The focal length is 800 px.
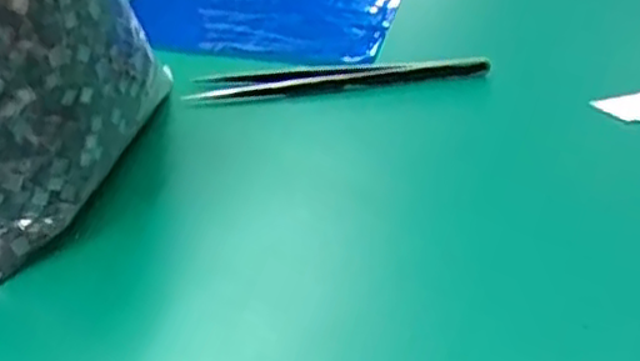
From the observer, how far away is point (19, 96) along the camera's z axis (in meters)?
0.264

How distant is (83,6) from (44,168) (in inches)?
2.26

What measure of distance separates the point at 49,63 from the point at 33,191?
0.047 metres

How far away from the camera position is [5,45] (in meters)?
0.250

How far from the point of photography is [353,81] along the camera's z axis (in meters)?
0.356

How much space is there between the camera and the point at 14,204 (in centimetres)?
27.9

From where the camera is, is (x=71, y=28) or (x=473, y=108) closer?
(x=71, y=28)

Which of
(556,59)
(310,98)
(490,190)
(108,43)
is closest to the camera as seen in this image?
(108,43)

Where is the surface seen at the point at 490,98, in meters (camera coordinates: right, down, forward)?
(0.078, -0.038, 0.369)

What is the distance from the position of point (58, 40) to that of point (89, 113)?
3.1 centimetres

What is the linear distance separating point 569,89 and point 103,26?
577 millimetres

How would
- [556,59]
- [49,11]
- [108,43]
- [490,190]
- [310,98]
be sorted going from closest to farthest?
[49,11]
[108,43]
[310,98]
[490,190]
[556,59]

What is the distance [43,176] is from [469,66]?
18.2 centimetres

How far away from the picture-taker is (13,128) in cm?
26.9

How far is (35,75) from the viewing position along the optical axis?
263mm

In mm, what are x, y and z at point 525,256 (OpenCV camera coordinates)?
(118, 44, 461)

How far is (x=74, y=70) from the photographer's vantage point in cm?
27.3

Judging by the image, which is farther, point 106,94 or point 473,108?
point 473,108

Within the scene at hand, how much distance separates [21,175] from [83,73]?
4.1 cm

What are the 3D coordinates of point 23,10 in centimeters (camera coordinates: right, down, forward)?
(-9.3, -5.3, 25.2)

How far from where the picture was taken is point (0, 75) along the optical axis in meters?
0.258

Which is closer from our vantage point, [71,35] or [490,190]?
[71,35]

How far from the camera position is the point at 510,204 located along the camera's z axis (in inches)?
17.31
